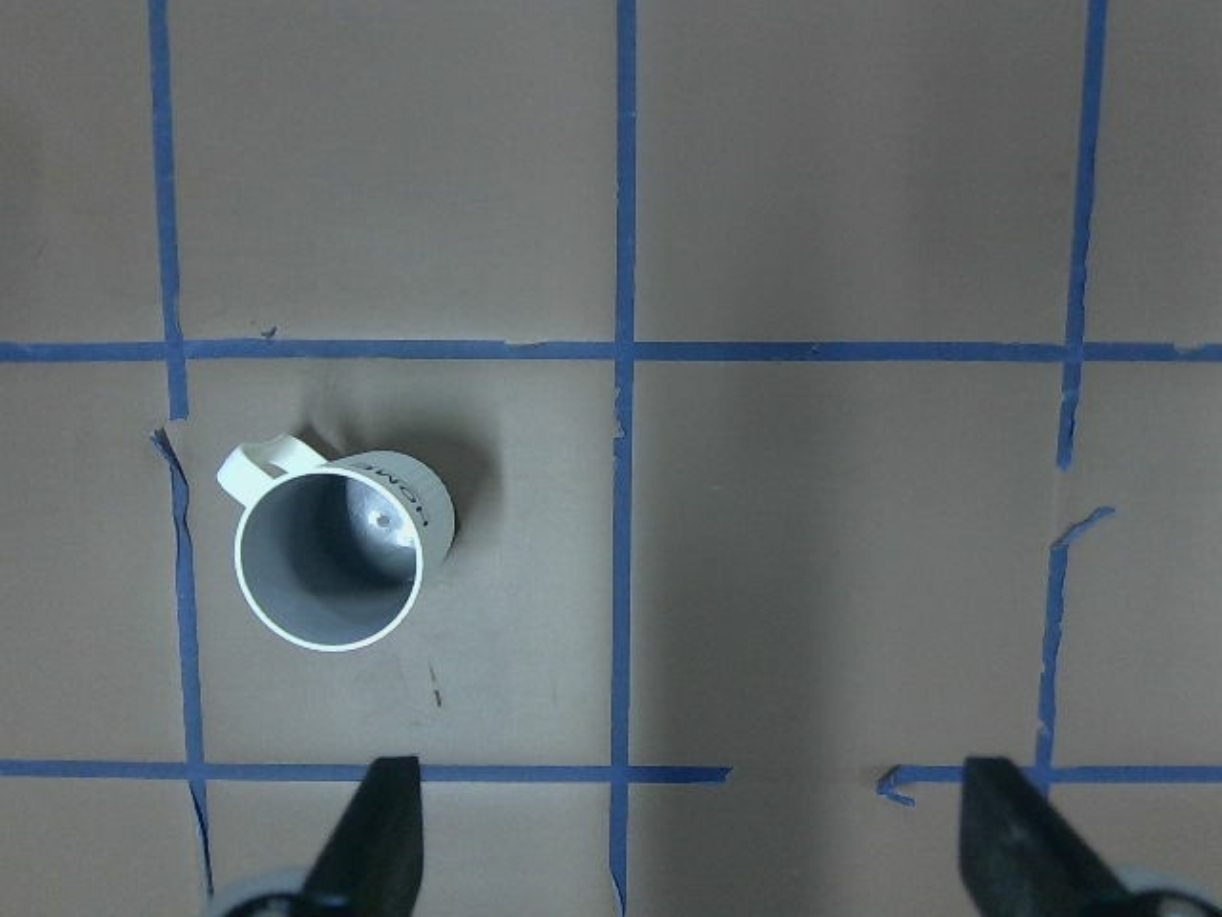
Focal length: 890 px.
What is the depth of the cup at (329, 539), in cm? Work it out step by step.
Actual size ~ 11.2 cm
Edges: (235, 558), (453, 516)
Apparent size = sqrt((453 - 235)**2 + (558 - 516)**2) = 222 px
Depth = focal length * actual size / apparent size = 890 * 11.2 / 222 = 44.9 cm
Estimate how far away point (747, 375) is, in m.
0.476
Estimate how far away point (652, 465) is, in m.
0.482
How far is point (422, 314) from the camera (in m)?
0.472
